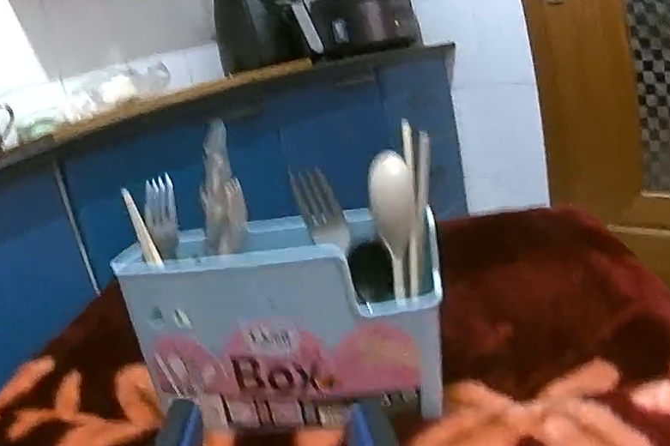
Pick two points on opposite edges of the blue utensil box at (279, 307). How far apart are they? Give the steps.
True span ≈ 13.4 cm
Endpoints: (271, 219), (292, 429)
Apparent span = √((292 − 271)² + (429 − 219)²) = 211 px
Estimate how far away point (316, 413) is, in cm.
30.8
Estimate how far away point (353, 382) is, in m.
0.295
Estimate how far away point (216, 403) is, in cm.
32.4
